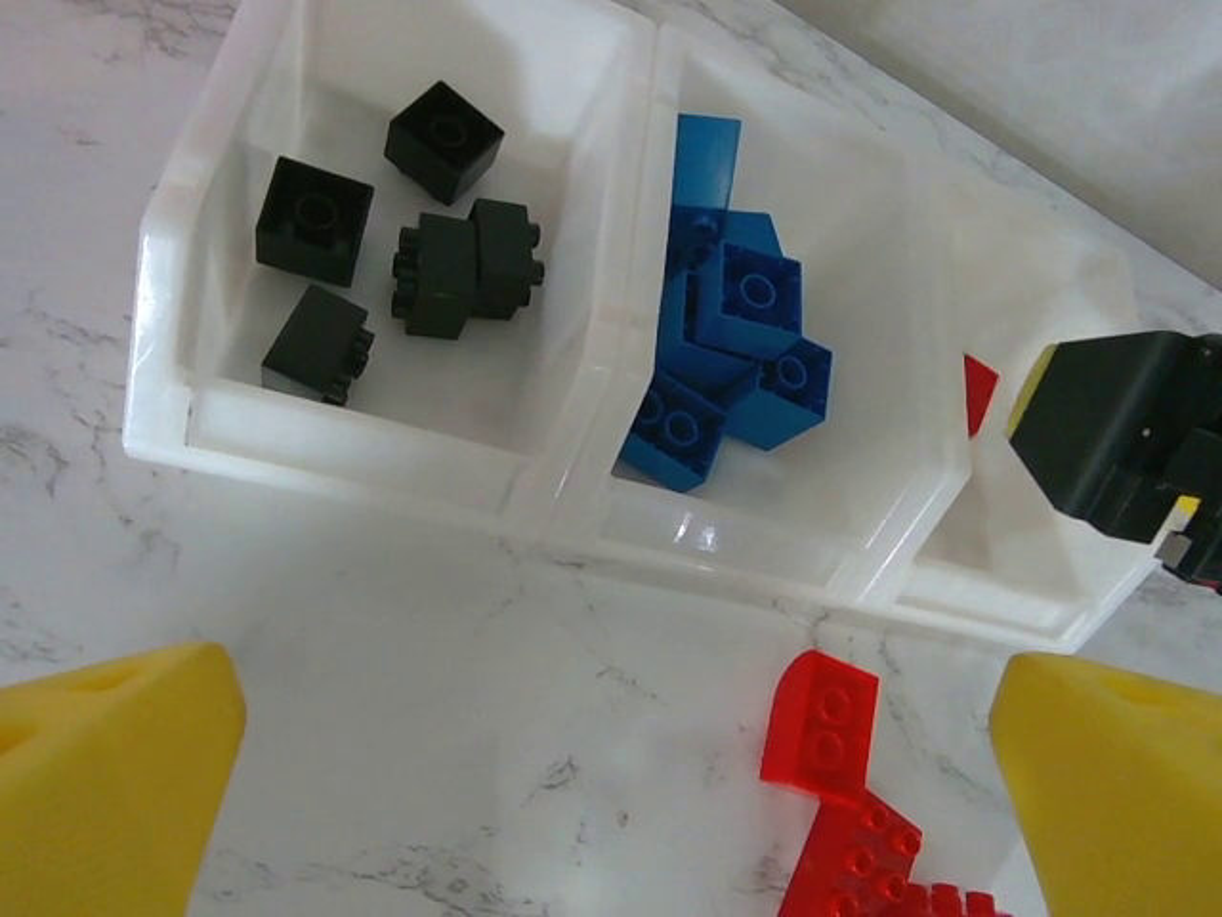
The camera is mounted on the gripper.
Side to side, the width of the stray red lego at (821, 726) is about 36 mm.
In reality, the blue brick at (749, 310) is 36 mm wide.
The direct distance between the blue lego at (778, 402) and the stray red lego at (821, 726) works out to 118 mm.
